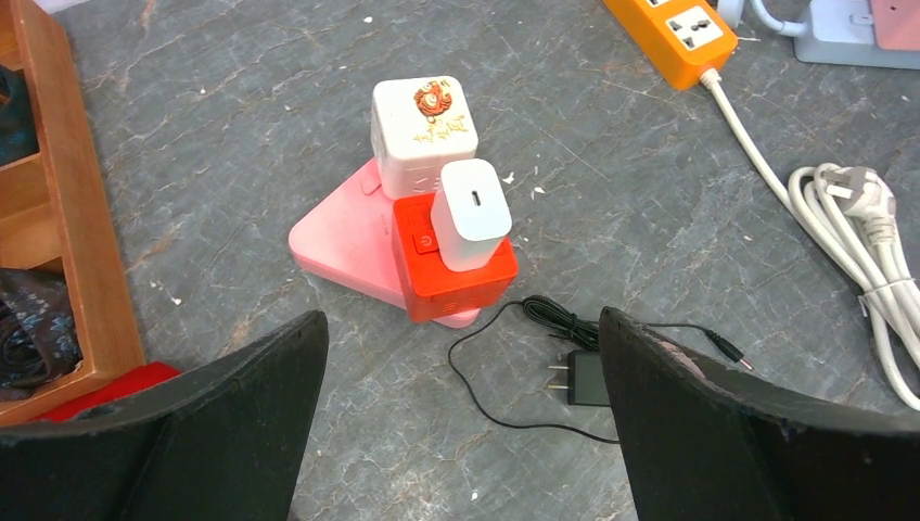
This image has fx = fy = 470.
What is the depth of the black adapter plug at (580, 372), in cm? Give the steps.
Physical size: about 3.4 cm
Opposite edges: (579, 405), (581, 351)
Size in the image = sqrt((581 - 579)^2 + (405 - 351)^2) = 54 px
Distance = focal length * physical size / size in the image = 470 * 3.4 / 54 = 29.6 cm
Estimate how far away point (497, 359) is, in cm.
32.6
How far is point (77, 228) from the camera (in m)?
0.33
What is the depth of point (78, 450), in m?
0.05
